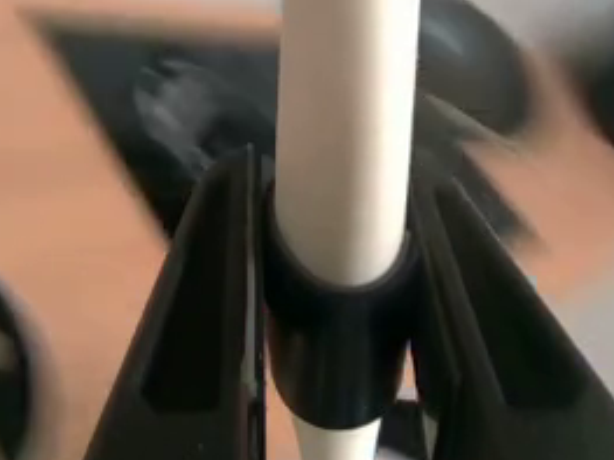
Between the spot at pixel <80, 157> and the spot at pixel <482, 73>, the lens is nearest to the spot at pixel <80, 157>.
The spot at pixel <8, 395> sits 11 inches from the camera.
Of the spot at pixel <477, 92> and the spot at pixel <50, 71>, the more distant from the viewpoint is the spot at pixel <477, 92>.
A straight line from the spot at pixel <8, 395> to the spot at pixel <110, 164> would be 17 inches long.
From the look of it, the spot at pixel <61, 124> is 26 inches from the camera.
From where the picture was taken, the spot at pixel <110, 164> is about 27 inches away.
Straight-line distance, the spot at pixel <80, 157> to the spot at pixel <477, 92>: 24 inches.
The actual distance between the spot at pixel <482, 73> and the spot at pixel <61, 124> is close to 26 inches.
